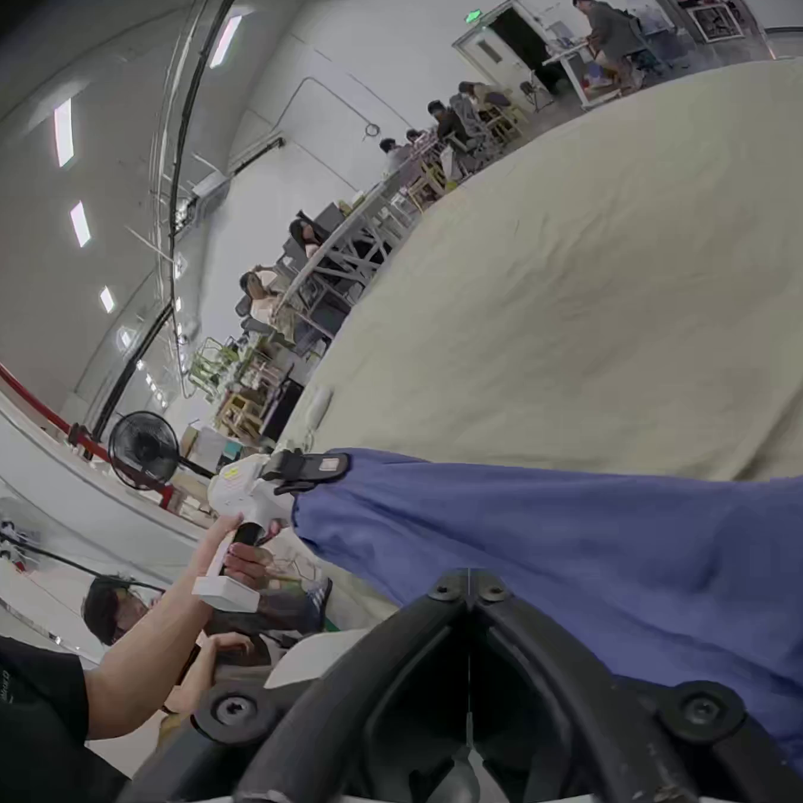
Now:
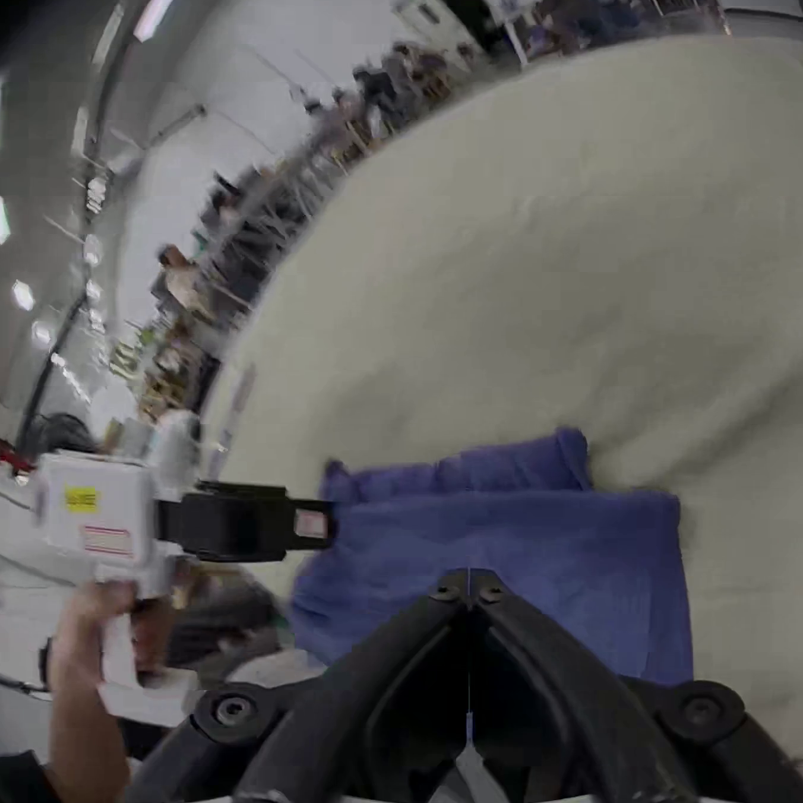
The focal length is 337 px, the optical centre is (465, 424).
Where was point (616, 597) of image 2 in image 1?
[578, 575]
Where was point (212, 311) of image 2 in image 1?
[293, 337]
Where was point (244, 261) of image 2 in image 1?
[327, 294]
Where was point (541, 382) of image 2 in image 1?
[552, 411]
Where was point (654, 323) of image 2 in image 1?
[643, 363]
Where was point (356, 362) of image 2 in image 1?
[418, 391]
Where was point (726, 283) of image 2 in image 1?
[709, 324]
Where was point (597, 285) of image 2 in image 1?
[604, 332]
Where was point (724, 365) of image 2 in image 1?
[696, 396]
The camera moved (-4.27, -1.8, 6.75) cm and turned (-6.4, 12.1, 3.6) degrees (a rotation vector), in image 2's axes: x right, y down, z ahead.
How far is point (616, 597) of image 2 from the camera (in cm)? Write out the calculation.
Same point in image 1: (578, 575)
Lens distortion: too large to triangulate
Depth by eye ≈ 14.5 cm
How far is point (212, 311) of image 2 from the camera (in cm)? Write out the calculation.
Same point in image 1: (293, 337)
Lens distortion: too large to triangulate
Depth by eye ≈ 207.8 cm
